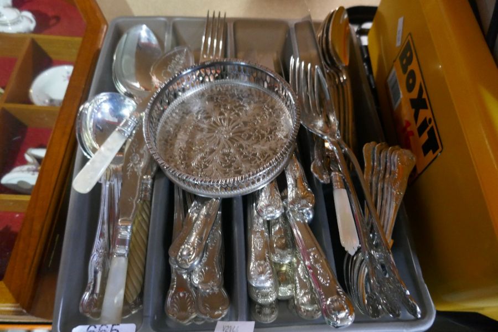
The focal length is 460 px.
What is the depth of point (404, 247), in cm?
34.7
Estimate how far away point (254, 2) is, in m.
0.557
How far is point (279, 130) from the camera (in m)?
0.371
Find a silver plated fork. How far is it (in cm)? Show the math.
Pixel: (364, 225)
Endpoints: (298, 59), (413, 316)
Size in the image = sqrt((413 - 298)^2 + (316 - 59)^2) = 282 px
Real size: about 20.3 cm
Distance = focal length * real size / size in the image = 460 * 20.3 / 282 = 33.1 cm
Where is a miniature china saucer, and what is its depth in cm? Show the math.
Pixel: (50, 86)
Endpoints: (34, 103), (70, 65)
Size in the image = sqrt((70 - 34)^2 + (103 - 65)^2) = 52 px
Real size: about 5.3 cm
Distance = focal length * real size / size in the image = 460 * 5.3 / 52 = 46.9 cm
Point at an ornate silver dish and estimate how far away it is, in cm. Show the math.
Pixel: (222, 128)
Endpoints: (146, 141), (299, 113)
Size in the image = sqrt((299 - 146)^2 + (141 - 113)^2) = 156 px
Real size: about 12.7 cm
Distance = focal length * real size / size in the image = 460 * 12.7 / 156 = 37.4 cm
